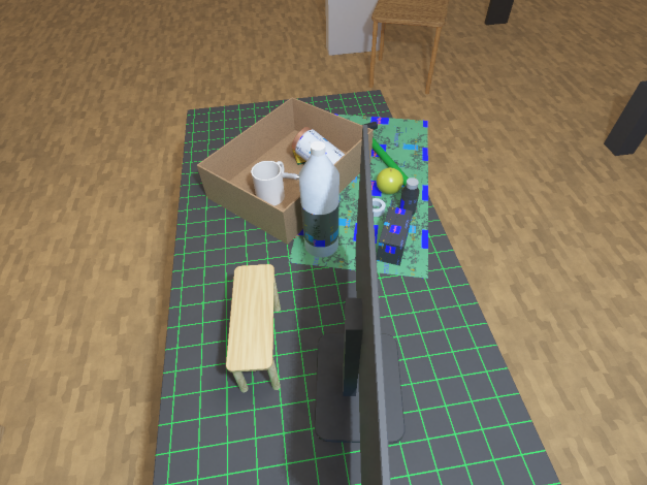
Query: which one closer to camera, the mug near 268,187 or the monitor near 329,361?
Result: The monitor.
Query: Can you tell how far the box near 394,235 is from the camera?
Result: 100.2 centimetres or so.
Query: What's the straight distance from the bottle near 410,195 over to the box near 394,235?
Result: 14.5 centimetres
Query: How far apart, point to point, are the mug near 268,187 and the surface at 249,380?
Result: 50.2 centimetres
